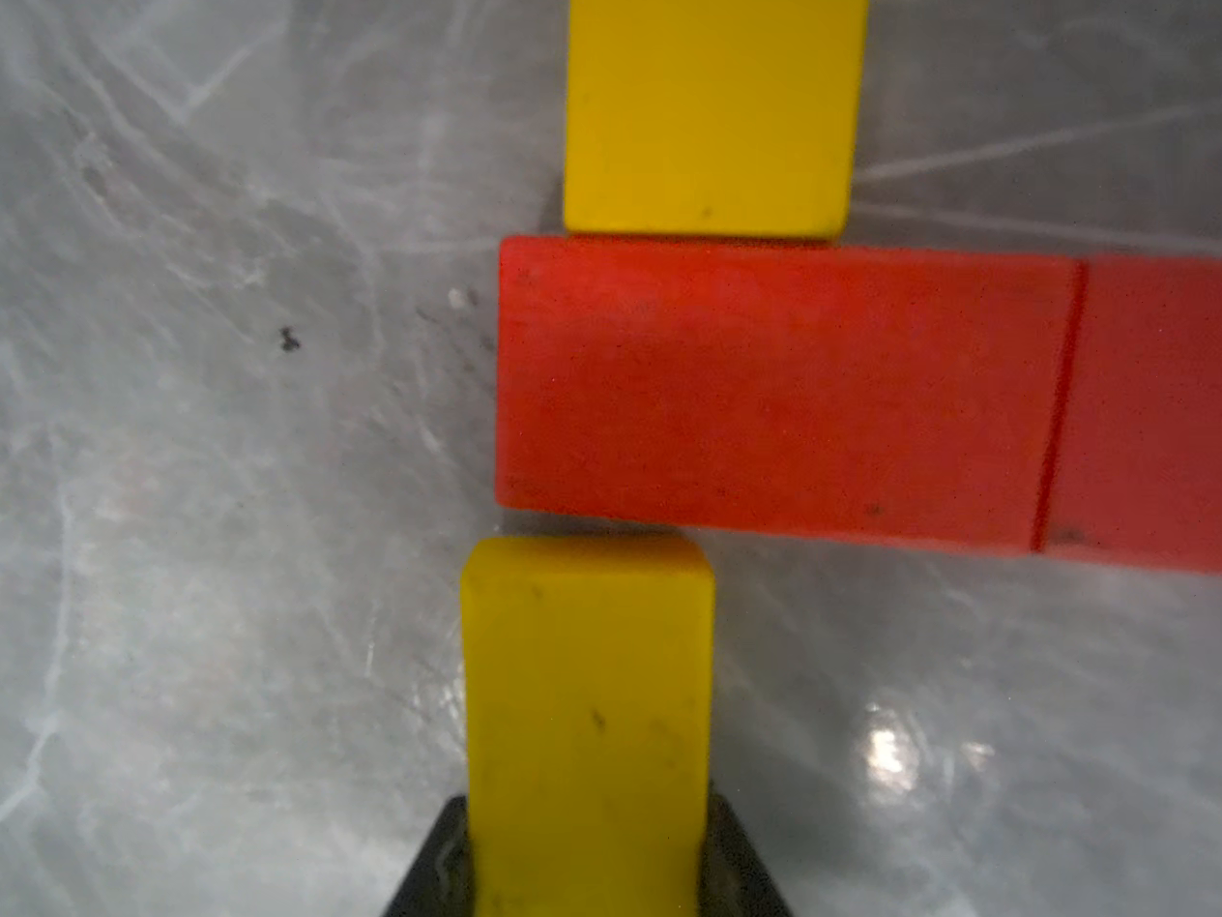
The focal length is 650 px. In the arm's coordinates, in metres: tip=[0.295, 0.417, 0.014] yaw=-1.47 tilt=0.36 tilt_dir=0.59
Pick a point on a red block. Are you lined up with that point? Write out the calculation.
Red block: at (777, 388)
Going straight down, the gripper lands at: (562, 837)
Error right in the image ≈ 0.025 m
Error up in the image ≈ 0.062 m
Image right, in the arm's axes = (cos(yaw), sin(yaw)) = (cos(-1.47), sin(-1.47)) = (0.101, -0.995)
Image up, in the arm's axes = (-sin(yaw), cos(yaw)) = (0.995, 0.101)
Move = error right × image right + error up × image up = 0.025 × (0.101, -0.995) + 0.062 × (0.995, 0.101) = (0.064, -0.019) m
Target = tip + move = (0.295, 0.417) + (0.064, -0.019) = (0.359, 0.398) m
Length of the move = √(0.064² + (-0.019)²) = 0.067 m
Lined up (within 0.02 m)? 0.067 ≥ 0.02, so no
